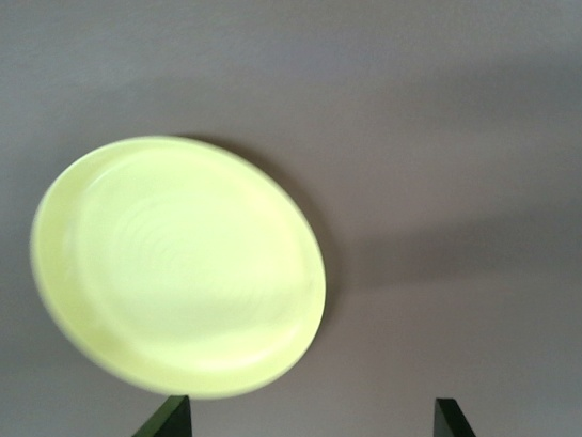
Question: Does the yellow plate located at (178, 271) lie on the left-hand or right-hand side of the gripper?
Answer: left

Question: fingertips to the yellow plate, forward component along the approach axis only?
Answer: 12.0 cm

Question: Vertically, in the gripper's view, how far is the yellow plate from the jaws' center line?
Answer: up by 3.7 cm

